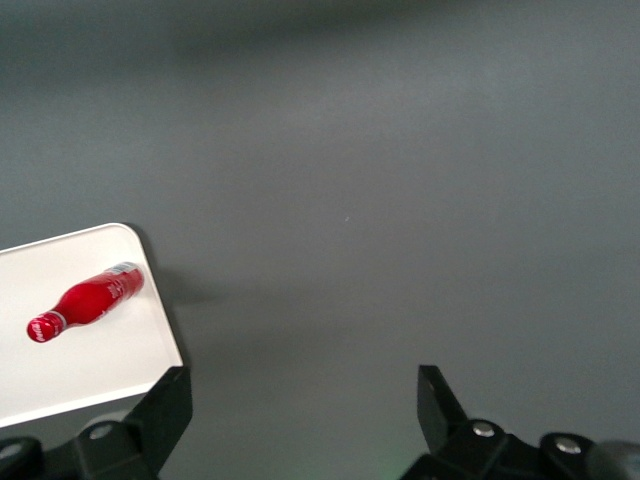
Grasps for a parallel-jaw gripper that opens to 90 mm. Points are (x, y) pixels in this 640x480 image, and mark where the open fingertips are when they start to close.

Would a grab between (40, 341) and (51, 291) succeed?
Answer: Yes

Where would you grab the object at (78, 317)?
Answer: [[57, 291], [70, 347]]

